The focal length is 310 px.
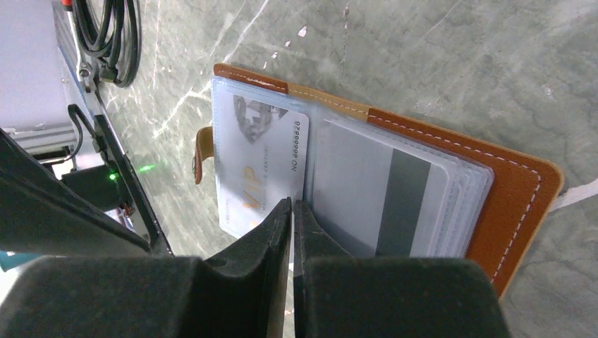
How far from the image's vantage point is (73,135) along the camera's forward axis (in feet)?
2.233

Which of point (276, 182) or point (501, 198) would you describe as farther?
point (276, 182)

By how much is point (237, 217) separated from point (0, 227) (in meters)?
0.102

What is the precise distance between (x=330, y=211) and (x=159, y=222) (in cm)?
31.3

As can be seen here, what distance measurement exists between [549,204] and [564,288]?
0.087ft

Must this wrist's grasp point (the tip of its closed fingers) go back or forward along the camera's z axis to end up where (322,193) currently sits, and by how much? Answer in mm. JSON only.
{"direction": "back", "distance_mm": 22}

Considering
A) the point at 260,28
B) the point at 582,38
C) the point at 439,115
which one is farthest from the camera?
the point at 260,28

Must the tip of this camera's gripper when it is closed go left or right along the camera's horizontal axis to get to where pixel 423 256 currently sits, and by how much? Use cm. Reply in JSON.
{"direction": "right", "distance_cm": 4.3}

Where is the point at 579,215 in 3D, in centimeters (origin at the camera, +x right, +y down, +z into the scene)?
(7.0, 1.2, 7.7)

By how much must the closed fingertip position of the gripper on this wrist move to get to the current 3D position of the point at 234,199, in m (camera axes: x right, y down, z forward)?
(-0.034, 0.000, 0.025)

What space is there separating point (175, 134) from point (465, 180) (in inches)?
9.17

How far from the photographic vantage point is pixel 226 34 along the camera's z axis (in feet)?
0.543

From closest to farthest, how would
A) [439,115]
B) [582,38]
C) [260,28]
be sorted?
[582,38] → [439,115] → [260,28]

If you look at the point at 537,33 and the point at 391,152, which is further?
the point at 391,152

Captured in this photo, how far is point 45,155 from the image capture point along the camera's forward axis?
0.676 metres

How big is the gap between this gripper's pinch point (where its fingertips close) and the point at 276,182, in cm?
1.4

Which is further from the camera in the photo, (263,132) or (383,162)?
(263,132)

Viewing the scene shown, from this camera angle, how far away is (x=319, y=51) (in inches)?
4.84

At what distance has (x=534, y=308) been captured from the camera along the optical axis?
9.0 centimetres

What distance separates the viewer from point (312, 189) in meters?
0.134

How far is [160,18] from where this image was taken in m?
0.218

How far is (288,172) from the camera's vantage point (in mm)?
145

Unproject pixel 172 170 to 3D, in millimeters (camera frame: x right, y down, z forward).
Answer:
(-124, 3, 285)

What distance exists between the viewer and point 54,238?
135mm

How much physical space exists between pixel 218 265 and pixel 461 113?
0.080 m

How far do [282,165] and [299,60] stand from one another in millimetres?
48

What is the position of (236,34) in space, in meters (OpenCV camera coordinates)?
(-0.035, -0.070, 0.159)
